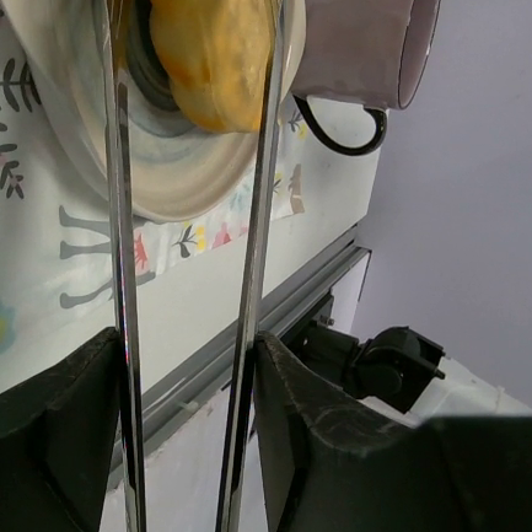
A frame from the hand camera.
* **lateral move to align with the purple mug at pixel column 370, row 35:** right 10.1 cm
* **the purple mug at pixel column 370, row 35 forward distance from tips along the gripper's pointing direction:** 20.9 cm
